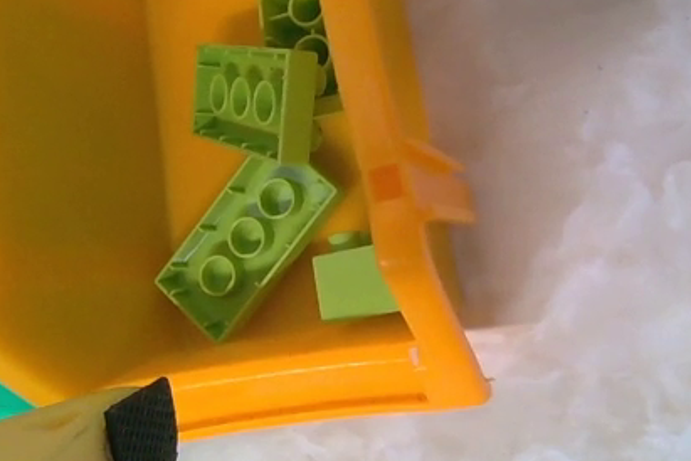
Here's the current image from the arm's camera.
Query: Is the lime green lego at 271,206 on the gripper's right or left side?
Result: Left.
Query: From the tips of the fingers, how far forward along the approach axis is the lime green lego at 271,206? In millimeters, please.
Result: 120 millimeters.
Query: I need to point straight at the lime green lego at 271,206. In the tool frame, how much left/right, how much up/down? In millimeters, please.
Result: Left by 56 millimeters, then down by 31 millimeters.
